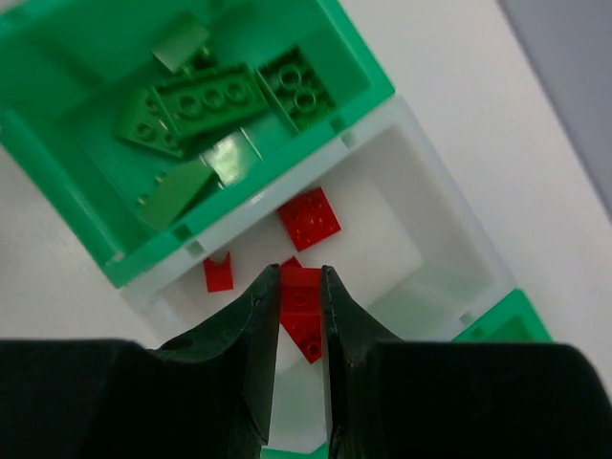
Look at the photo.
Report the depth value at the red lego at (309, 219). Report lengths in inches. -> 9.3 inches.
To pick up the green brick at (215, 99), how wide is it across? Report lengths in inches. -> 1.4 inches.
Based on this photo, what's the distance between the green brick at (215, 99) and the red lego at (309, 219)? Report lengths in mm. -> 91 millimetres.
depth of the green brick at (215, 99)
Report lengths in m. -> 0.223 metres.
